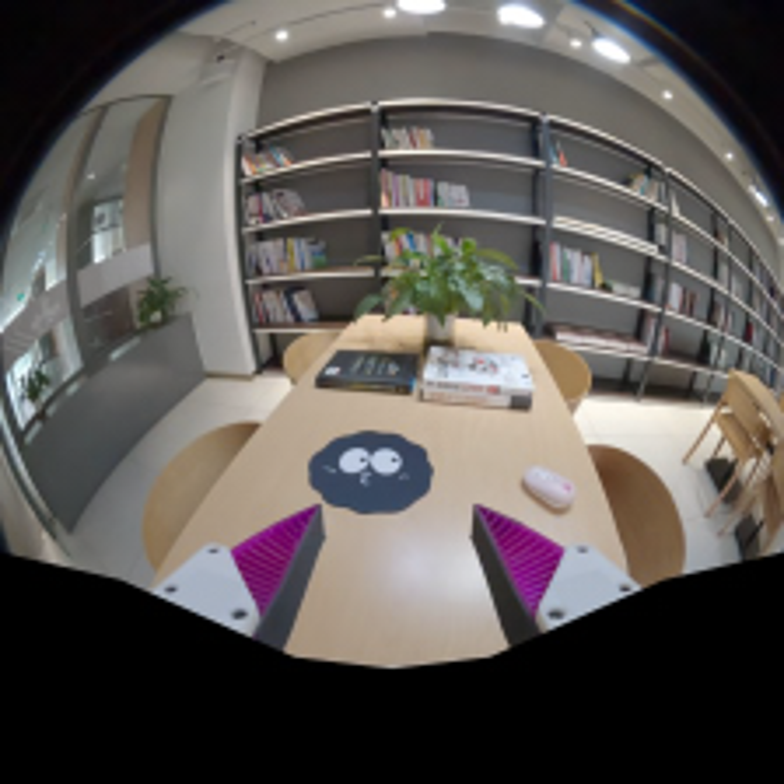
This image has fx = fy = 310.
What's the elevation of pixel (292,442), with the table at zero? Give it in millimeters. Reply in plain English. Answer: Its height is 0mm.
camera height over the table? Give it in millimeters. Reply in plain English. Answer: It's 386mm up.
